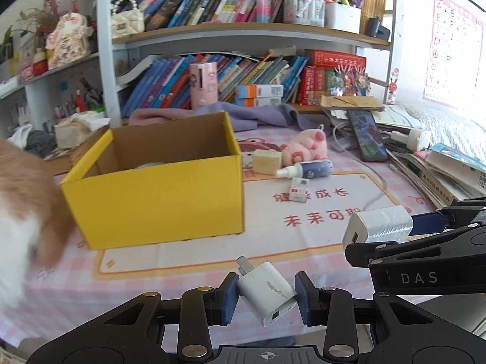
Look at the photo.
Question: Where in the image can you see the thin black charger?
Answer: can't see any thin black charger

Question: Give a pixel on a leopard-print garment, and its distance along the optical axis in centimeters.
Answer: not found

Question: Point to a yellow box, then give the depth in centimeters.
Answer: <158, 204>, 28 centimetres

Question: Find a small white charger and give the pixel.
Answer: <266, 296>

